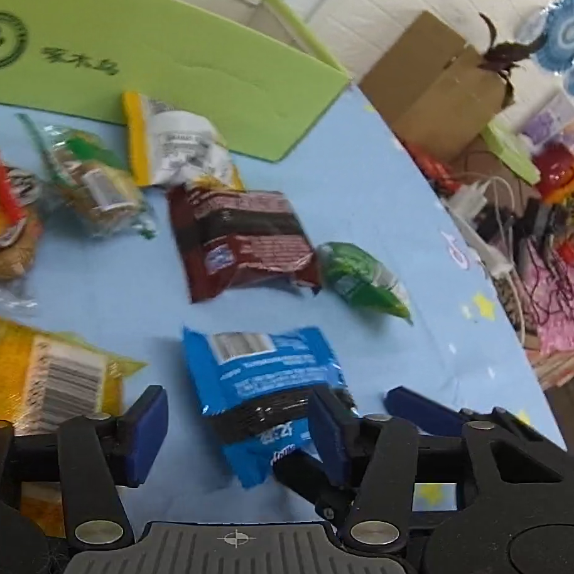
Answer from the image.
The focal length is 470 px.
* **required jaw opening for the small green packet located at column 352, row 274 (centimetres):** 3.3
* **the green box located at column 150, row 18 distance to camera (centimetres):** 22.1
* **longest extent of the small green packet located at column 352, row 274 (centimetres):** 7.5
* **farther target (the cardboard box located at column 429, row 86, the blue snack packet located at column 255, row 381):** cardboard box
